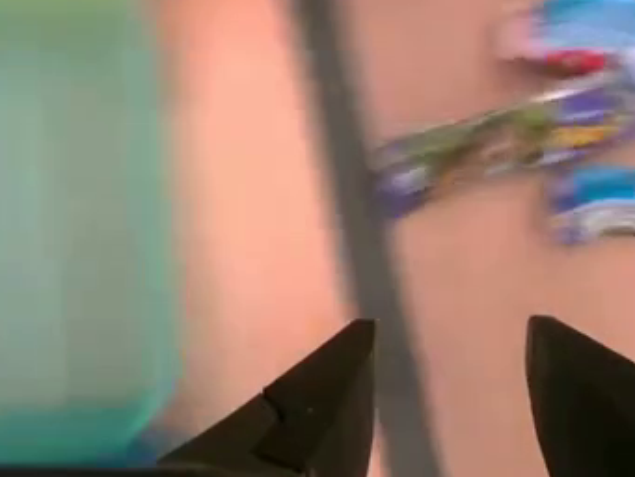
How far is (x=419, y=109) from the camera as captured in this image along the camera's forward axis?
0.287m

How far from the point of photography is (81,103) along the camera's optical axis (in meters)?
0.294

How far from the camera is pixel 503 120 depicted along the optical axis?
0.843 ft

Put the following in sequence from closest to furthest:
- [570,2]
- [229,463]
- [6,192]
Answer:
[229,463] < [570,2] < [6,192]

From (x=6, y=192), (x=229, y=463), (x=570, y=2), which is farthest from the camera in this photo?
(x=6, y=192)

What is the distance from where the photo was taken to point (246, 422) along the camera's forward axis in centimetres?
7.5

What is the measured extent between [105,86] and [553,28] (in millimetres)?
209

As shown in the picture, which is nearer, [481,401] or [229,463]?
[229,463]

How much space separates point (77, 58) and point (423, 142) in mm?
166

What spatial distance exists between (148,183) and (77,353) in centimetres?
8.0

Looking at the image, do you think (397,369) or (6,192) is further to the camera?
(6,192)

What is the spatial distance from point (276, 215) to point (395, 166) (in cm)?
6.1

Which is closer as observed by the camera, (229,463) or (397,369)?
(229,463)

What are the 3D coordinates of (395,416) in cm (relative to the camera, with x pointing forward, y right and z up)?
(26.6, 3.5, -7.9)

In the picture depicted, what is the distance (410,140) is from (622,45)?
10.9 cm

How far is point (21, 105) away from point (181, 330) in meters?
0.128

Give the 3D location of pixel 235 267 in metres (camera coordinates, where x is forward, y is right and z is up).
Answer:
(0.280, -0.036, -0.013)

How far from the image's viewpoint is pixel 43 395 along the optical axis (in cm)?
27.4

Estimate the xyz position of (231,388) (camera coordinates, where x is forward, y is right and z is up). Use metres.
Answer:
(0.272, -0.037, -0.066)

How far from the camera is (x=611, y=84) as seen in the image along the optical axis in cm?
26.4

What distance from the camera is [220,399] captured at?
0.272 m

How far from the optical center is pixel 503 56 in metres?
0.289

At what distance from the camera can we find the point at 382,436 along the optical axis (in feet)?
0.259
